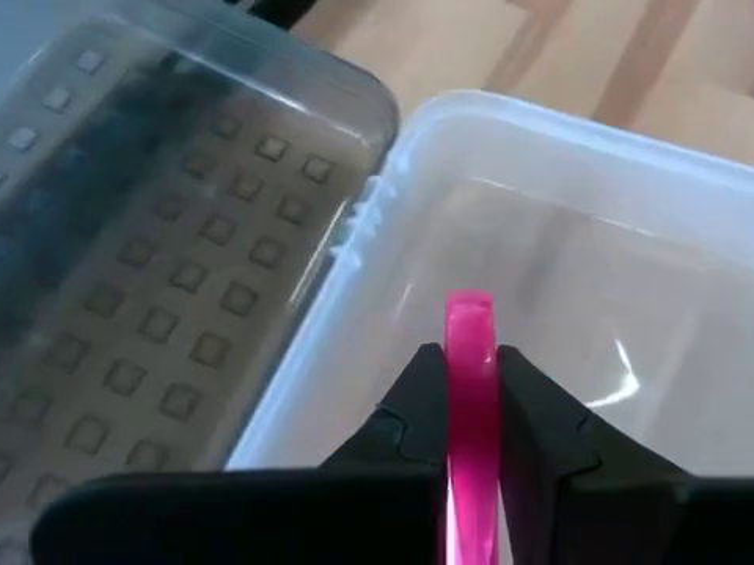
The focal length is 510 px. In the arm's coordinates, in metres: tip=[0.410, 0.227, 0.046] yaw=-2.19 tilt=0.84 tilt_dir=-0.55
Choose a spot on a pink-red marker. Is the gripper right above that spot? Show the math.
Pink-red marker: at (470, 400)
Going straight down, the gripper lands at: (480, 375)
Error right in the image ≈ -0.002 m
Error up in the image ≈ -0.009 m
Image right, in the arm's axes = (cos(yaw), sin(yaw)) = (cos(-2.19), sin(-2.19)) = (-0.580, -0.814)
Image up, in the arm's axes = (-sin(yaw), cos(yaw)) = (0.814, -0.580)
Move = error right × image right + error up × image up = -0.002 × (-0.580, -0.814) + (-0.009) × (0.814, -0.580) = (-0.006, 0.007) m
Goal = tip + move = (0.410, 0.227) + (-0.006, 0.007) = (0.404, 0.234) m
Length of the move = √((-0.006)² + 0.007²) = 0.009 m
Lined up (within 0.02 m)? 0.009 < 0.02, so yes
